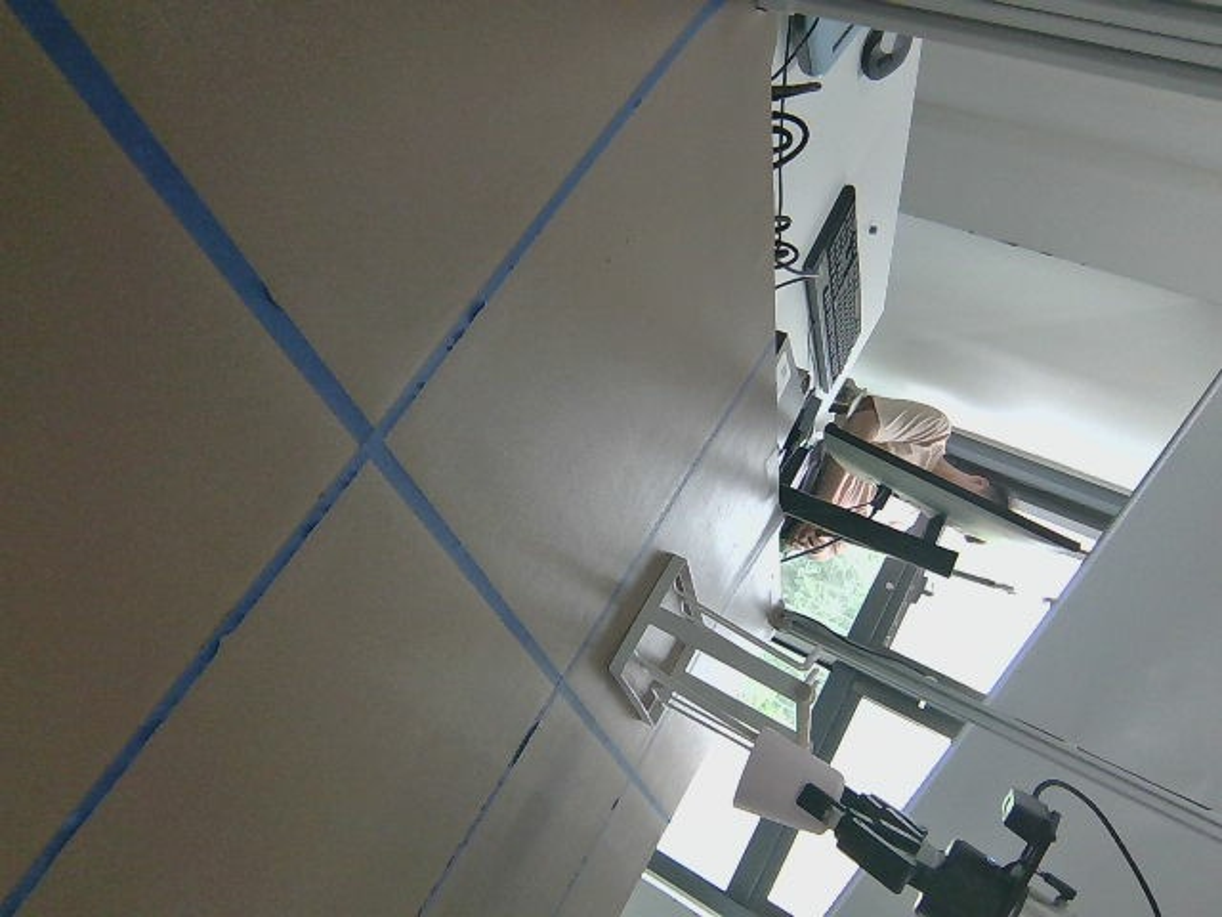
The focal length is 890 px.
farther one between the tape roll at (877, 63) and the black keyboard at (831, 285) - The black keyboard
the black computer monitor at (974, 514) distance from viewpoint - 110.1 centimetres
